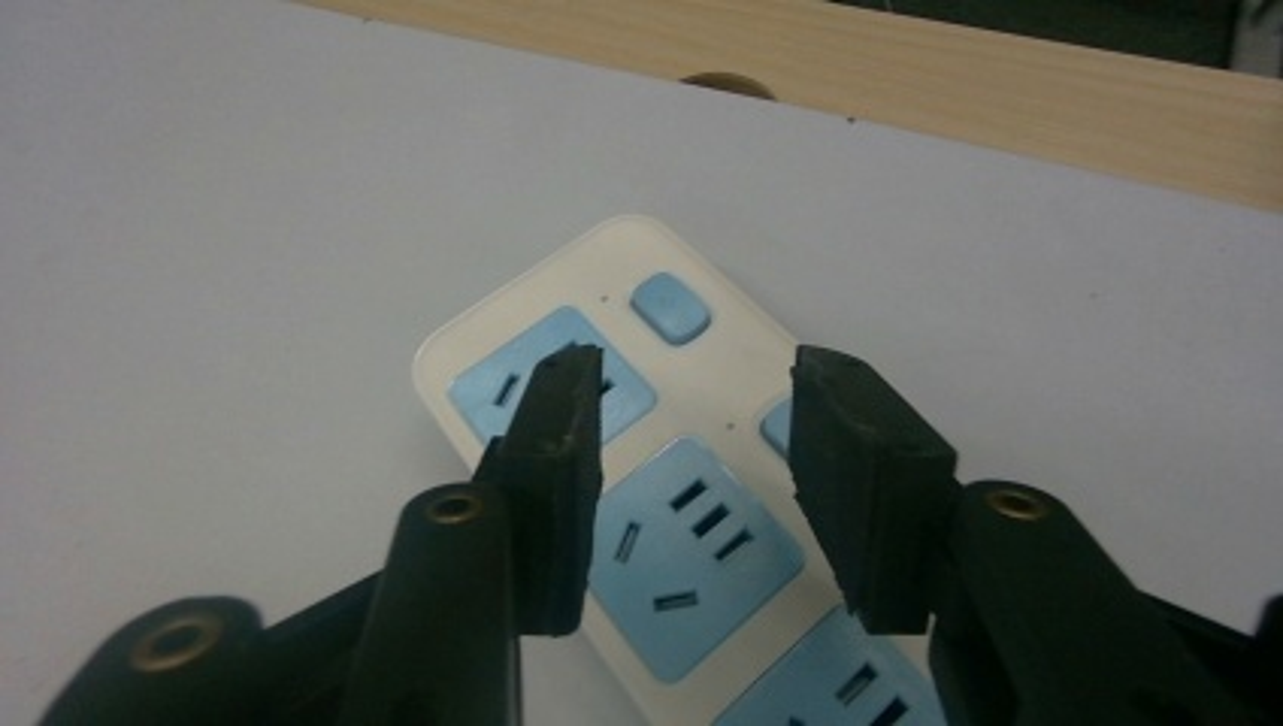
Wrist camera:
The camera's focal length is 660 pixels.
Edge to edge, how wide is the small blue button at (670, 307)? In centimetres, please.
1.2cm

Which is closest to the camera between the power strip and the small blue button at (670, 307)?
the power strip

